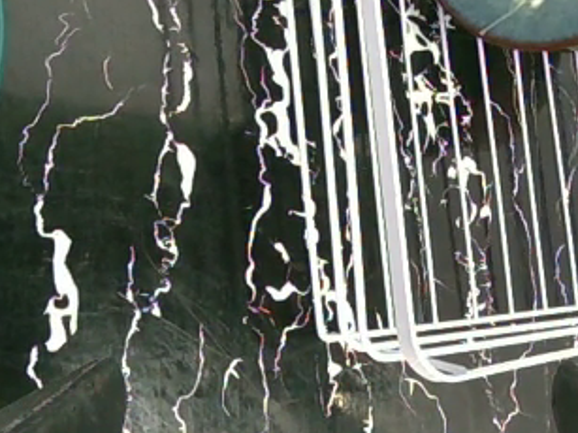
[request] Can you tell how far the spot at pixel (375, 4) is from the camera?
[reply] Approximately 0.291 m
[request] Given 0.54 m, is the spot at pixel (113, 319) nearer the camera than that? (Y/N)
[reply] Y
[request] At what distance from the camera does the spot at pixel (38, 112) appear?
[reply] Approximately 0.338 m
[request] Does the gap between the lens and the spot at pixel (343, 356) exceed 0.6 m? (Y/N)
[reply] N
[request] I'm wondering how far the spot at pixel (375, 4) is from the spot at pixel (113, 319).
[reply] Approximately 0.176 m
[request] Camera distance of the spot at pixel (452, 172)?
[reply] Approximately 0.446 m
